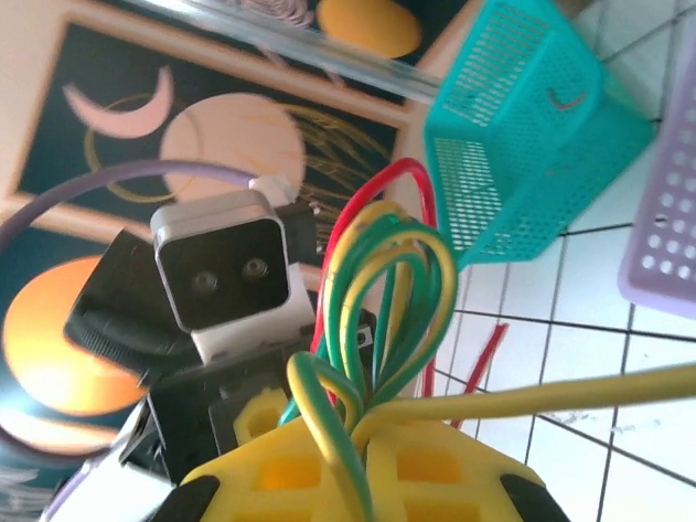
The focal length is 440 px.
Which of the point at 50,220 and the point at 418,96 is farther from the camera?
the point at 418,96

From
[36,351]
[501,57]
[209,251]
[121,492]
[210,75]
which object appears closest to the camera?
[209,251]

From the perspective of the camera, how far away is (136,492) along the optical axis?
11.39 inches

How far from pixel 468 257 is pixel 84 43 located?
2.389 feet

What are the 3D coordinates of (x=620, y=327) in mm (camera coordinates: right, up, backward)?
(245, -60, -388)

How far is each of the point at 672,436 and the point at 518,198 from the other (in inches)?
8.82

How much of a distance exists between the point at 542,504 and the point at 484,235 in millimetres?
414

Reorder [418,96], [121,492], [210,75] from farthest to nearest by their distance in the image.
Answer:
[418,96], [210,75], [121,492]

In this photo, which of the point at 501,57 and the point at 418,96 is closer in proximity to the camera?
the point at 501,57

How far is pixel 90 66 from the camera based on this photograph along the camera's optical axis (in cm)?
73.4

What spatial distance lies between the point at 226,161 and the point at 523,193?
55.4 cm

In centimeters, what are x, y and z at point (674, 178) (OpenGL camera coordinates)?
(22.3, 5.7, -29.6)

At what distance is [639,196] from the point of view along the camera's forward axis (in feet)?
1.322

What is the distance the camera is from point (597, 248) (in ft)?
1.435

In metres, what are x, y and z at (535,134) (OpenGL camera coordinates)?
(0.254, 0.172, -0.589)

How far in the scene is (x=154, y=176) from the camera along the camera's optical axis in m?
0.747

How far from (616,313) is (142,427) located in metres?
0.405

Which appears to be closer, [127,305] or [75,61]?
[127,305]

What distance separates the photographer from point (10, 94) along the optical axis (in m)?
0.703

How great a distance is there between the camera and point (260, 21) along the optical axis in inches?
30.79

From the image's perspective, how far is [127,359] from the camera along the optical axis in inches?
9.24

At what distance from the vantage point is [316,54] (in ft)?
2.675

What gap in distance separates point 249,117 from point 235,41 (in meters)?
0.141
